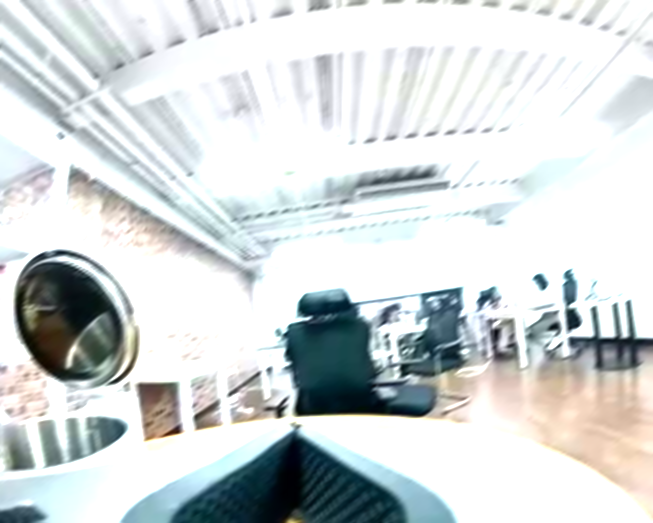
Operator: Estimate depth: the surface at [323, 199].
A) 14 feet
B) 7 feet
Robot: A
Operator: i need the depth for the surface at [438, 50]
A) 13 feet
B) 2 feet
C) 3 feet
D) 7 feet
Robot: D
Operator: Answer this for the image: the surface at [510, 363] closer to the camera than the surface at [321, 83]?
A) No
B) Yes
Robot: A
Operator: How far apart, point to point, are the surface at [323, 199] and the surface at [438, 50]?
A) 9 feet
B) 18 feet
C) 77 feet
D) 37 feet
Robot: A
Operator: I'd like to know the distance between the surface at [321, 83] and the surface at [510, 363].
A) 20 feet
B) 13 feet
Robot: B
